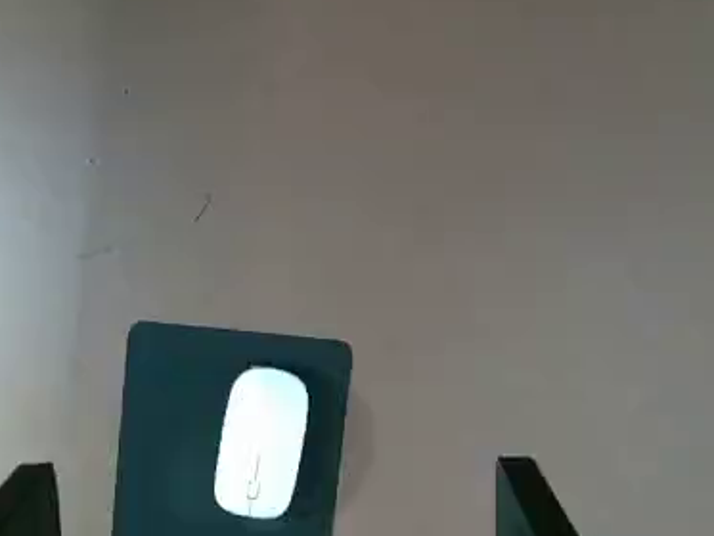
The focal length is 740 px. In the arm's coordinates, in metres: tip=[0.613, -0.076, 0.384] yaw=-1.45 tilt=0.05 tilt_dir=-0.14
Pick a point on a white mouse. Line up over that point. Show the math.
White mouse: pixel (268, 401)
Spot straight below the gripper: (307, 244)
Gap right in the image: about -0.027 m
Gap up in the image: about -0.108 m
Image right, in the arm's axes = (cos(yaw), sin(yaw)) = (cos(-1.45), sin(-1.45)) = (0.121, -0.993)
Image up, in the arm's axes = (-sin(yaw), cos(yaw)) = (0.993, 0.121)
Move = gap right * image right + gap up * image up = -0.027 * (0.121, -0.993) + (-0.108) * (0.993, 0.121) = (-0.111, 0.014) m
New position = tip + move = (0.613, -0.076) + (-0.111, 0.014) = (0.502, -0.062) m
Length of the move = sqrt((-0.111)^2 + 0.014^2) = 0.112 m
Lined up to begin with (within 0.02 m)? 0.112 >= 0.02, so no
